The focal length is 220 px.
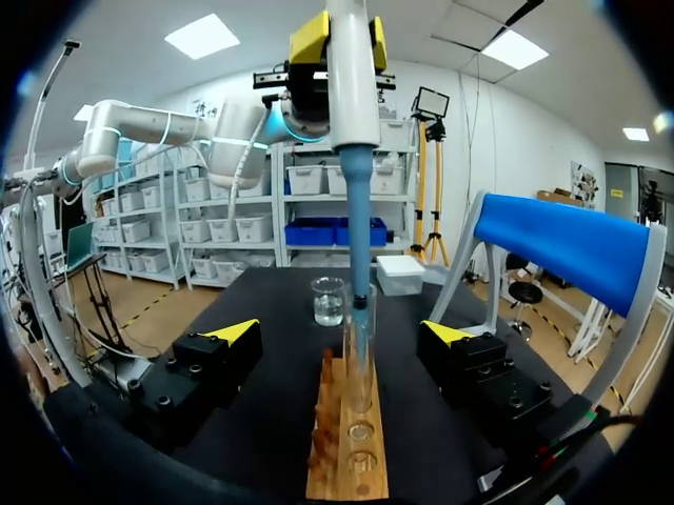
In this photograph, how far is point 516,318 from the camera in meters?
1.436

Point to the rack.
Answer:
[349,463]

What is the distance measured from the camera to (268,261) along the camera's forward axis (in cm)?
206.5

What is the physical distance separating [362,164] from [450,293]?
0.294 meters

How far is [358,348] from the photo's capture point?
0.438 feet

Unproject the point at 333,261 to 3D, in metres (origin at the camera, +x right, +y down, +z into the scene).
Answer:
(-0.080, 0.154, 2.151)

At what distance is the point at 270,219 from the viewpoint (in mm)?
2040

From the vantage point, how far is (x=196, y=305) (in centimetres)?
176.4

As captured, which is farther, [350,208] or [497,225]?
[497,225]

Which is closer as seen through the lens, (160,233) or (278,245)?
(278,245)

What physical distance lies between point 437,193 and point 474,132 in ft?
3.792

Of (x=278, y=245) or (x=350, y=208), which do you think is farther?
(x=278, y=245)

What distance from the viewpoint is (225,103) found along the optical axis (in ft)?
0.867

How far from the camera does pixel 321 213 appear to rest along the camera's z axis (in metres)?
2.378

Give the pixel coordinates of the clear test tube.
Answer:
[361,363]

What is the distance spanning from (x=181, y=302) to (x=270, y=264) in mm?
1061

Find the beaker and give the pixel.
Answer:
(326, 299)

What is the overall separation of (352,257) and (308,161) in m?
2.228

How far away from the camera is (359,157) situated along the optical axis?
100 millimetres

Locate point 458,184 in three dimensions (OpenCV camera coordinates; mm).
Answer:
(1341, -698, 2232)
